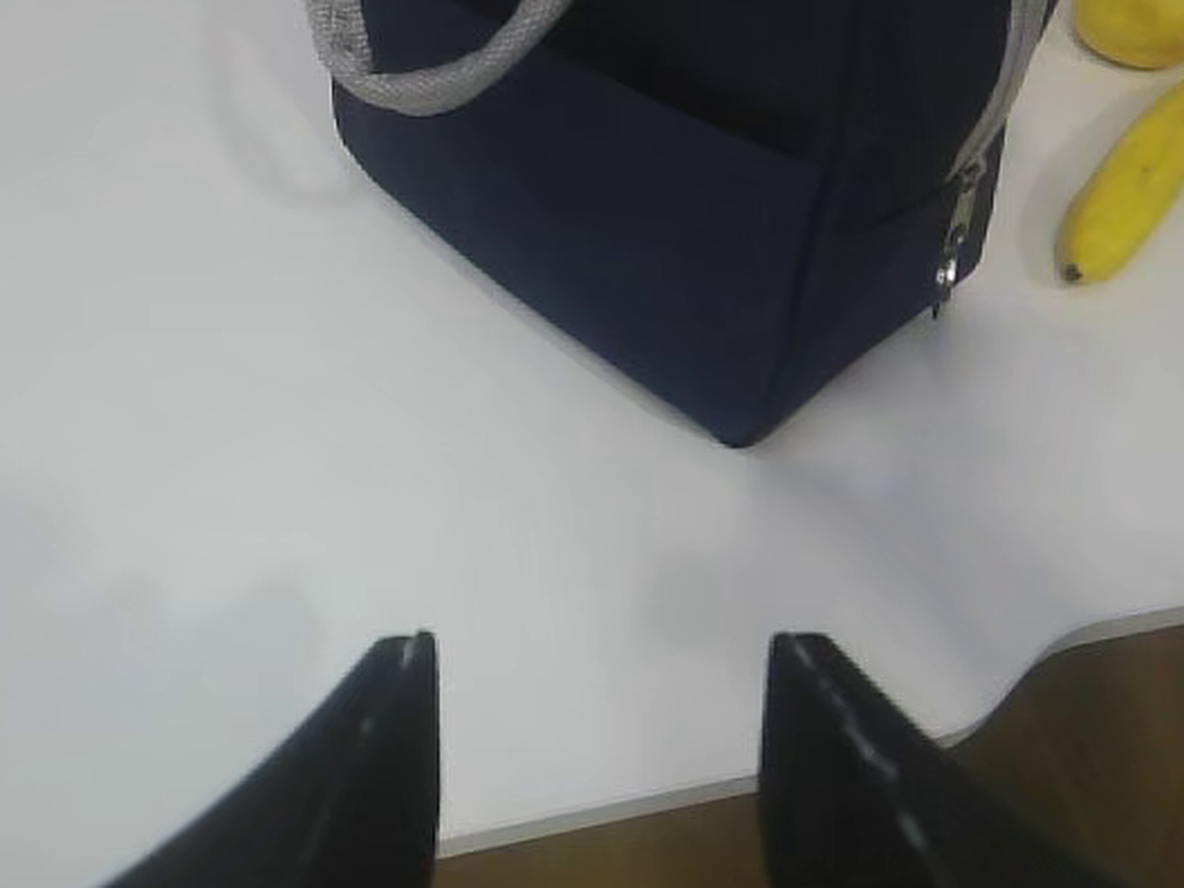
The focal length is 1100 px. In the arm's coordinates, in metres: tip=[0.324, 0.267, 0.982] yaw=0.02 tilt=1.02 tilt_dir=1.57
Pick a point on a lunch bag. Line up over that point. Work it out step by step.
Lunch bag: at (711, 140)
Spot straight below the gripper: below the picture
Offset right in the picture: about 0.035 m
Offset up in the picture: about 0.205 m
Picture right, in the arm's axes = (cos(yaw), sin(yaw)) = (cos(0.02), sin(0.02)) = (1.000, 0.020)
Picture up, in the arm's axes = (-sin(yaw), cos(yaw)) = (-0.020, 1.000)
Move = offset right * picture right + offset up * picture up = 0.035 * (1.000, 0.020) + 0.205 * (-0.020, 1.000) = (0.031, 0.206) m
Goal = tip + move = (0.324, 0.267) + (0.031, 0.206) = (0.355, 0.473) m
Length of the move = sqrt(0.031^2 + 0.206^2) = 0.208 m
Lined up before the move (within 0.02 m)? 0.208 >= 0.02, so no
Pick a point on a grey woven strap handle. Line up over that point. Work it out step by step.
Grey woven strap handle: at (429, 90)
Spot straight below the gripper: below the picture
Offset right in the picture: about -0.045 m
Offset up in the picture: about 0.224 m
Picture right, in the arm's axes = (cos(yaw), sin(yaw)) = (cos(0.02), sin(0.02)) = (1.000, 0.020)
Picture up, in the arm's axes = (-sin(yaw), cos(yaw)) = (-0.020, 1.000)
Move = offset right * picture right + offset up * picture up = -0.045 * (1.000, 0.020) + 0.224 * (-0.020, 1.000) = (-0.049, 0.223) m
Goal = tip + move = (0.324, 0.267) + (-0.049, 0.223) = (0.275, 0.490) m
Length of the move = sqrt((-0.049)^2 + 0.223^2) = 0.228 m
Lined up before the move (within 0.02 m)? 0.228 >= 0.02, so no
